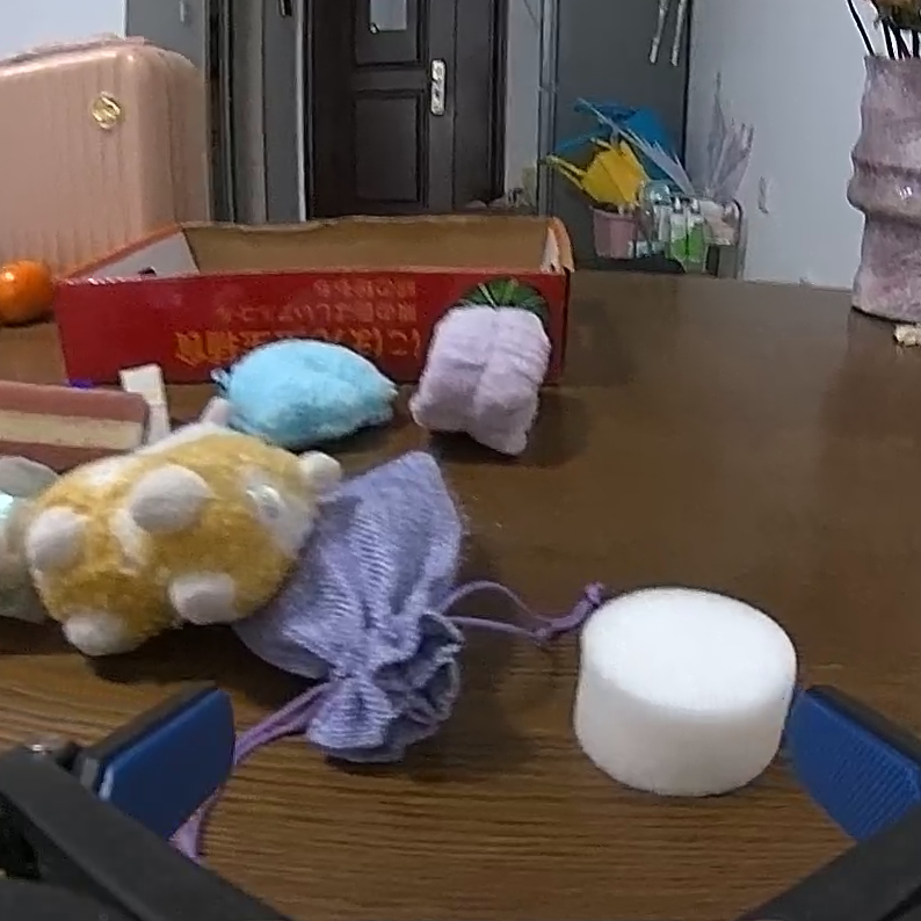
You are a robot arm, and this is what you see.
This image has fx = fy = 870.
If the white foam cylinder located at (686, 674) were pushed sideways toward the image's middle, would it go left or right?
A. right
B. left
B

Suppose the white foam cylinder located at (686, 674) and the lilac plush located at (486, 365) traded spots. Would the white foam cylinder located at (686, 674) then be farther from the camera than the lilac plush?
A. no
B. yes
B

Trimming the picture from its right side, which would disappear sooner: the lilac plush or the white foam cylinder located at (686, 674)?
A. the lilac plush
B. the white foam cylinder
B

